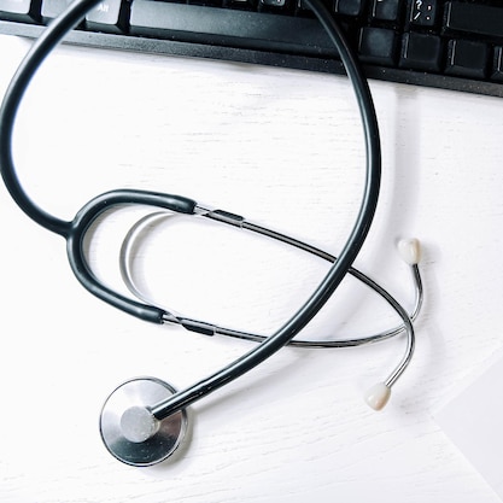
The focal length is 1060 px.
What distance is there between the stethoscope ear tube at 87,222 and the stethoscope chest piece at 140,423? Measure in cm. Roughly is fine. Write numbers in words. Ten centimetres
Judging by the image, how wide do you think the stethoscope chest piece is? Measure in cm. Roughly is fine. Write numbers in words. Four centimetres
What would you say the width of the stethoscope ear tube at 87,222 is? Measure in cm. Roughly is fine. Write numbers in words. Six centimetres
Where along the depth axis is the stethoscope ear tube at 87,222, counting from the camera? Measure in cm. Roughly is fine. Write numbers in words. Fifty-two centimetres
